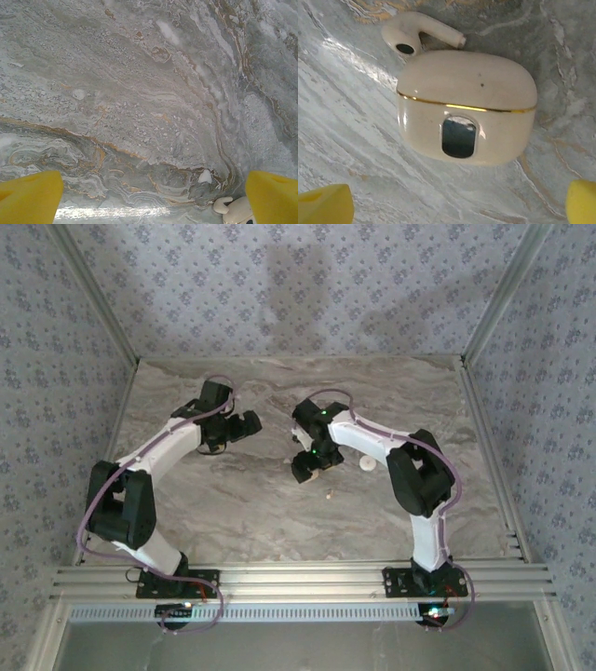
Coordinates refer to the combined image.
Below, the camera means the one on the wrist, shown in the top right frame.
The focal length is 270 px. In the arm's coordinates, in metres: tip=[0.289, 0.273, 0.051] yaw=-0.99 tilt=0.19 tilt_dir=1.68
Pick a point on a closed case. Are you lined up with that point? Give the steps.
Closed case: pixel (466, 91)
Going straight down, the gripper lands at: (465, 168)
Error right in the picture ~ 0.001 m
Error up in the picture ~ 0.034 m
Picture right, in the arm's axes = (cos(yaw), sin(yaw)) = (cos(-0.99), sin(-0.99)) = (0.549, -0.836)
Picture up, in the arm's axes = (-sin(yaw), cos(yaw)) = (0.836, 0.549)
Move = error right * picture right + error up * picture up = 0.001 * (0.549, -0.836) + 0.034 * (0.836, 0.549) = (0.029, 0.018) m
Target = tip + move = (0.289, 0.273) + (0.029, 0.018) = (0.318, 0.291) m
Length of the move = sqrt(0.029**2 + 0.018**2) = 0.034 m
Lined up (within 0.02 m)? 0.034 >= 0.02, so no
